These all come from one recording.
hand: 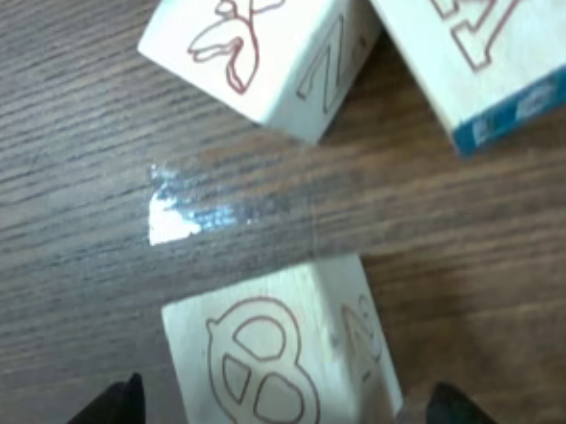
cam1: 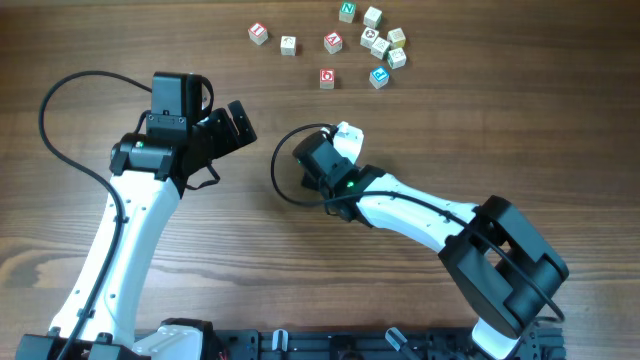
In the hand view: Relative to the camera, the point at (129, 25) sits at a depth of 146 mm.
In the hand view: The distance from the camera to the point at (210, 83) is 105 mm.
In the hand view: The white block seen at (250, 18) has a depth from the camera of 102 mm.
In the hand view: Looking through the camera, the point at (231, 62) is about 103 mm away.
